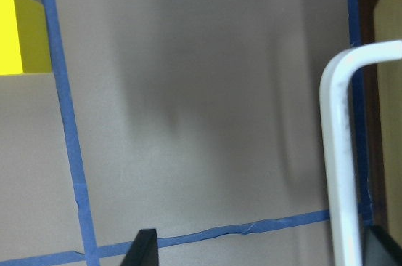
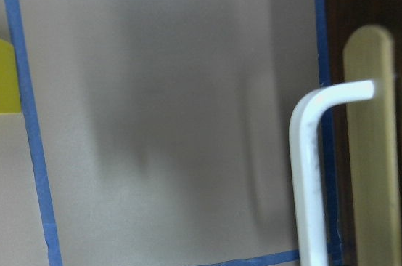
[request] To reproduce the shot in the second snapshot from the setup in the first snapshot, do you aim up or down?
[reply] Up
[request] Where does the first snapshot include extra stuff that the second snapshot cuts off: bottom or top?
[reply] Bottom
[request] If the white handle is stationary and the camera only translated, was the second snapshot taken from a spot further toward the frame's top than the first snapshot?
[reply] Yes
